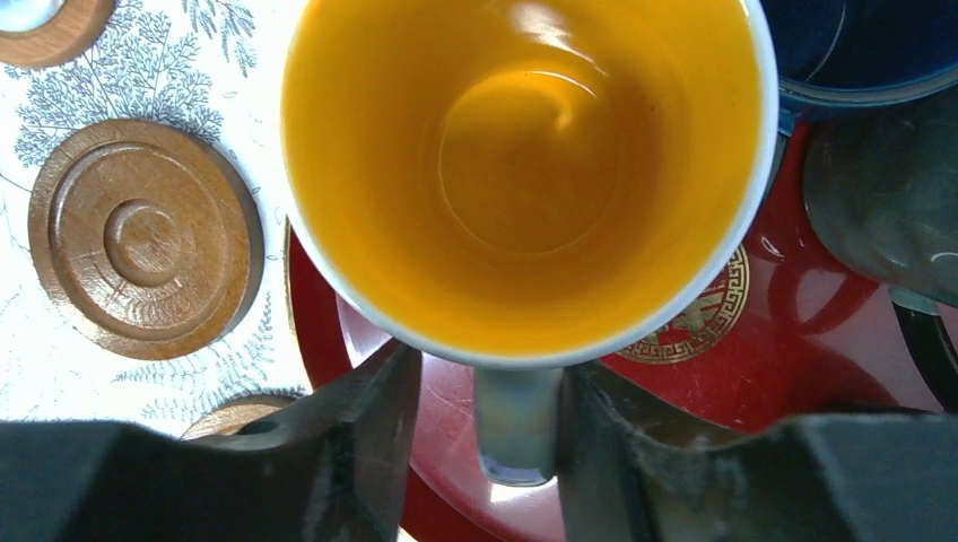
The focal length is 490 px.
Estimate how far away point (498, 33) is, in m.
0.12
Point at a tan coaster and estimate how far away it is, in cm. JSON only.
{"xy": [145, 217], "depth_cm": 22.0}
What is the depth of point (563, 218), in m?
0.15
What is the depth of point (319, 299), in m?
0.21
